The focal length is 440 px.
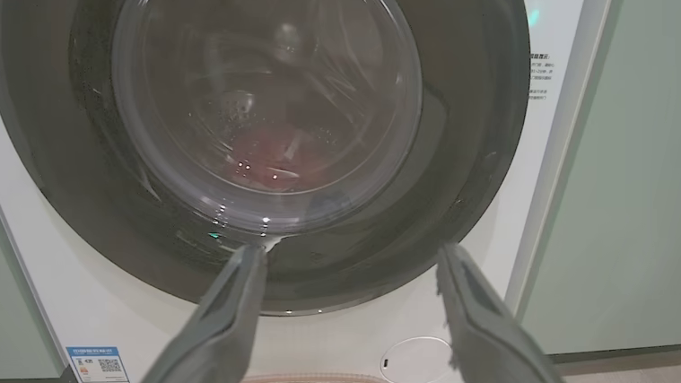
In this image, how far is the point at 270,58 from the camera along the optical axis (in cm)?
44.5

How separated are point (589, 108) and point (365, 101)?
243 mm

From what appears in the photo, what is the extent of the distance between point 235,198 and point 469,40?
30.7 centimetres

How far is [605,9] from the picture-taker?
414mm

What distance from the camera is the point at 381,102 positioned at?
17.95 inches

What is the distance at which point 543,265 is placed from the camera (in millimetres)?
576

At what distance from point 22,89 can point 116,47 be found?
0.281 ft

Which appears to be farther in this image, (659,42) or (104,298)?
(104,298)

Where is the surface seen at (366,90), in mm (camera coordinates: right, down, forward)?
(26, -103, 453)

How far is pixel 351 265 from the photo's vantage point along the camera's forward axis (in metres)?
0.51

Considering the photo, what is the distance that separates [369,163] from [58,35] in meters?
0.31

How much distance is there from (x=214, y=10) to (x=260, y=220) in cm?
23.4

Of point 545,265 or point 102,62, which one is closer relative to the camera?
point 102,62

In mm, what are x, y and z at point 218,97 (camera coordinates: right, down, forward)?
(-125, -97, 465)

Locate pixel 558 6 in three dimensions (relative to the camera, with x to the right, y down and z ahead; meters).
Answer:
(0.203, -0.173, 0.405)

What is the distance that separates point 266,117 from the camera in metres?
0.48

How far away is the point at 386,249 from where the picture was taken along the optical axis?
49.7 centimetres

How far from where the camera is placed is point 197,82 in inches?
17.95

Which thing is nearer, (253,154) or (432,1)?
(432,1)

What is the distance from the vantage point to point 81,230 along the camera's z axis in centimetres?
47.0

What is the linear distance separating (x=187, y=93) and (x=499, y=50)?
0.31m
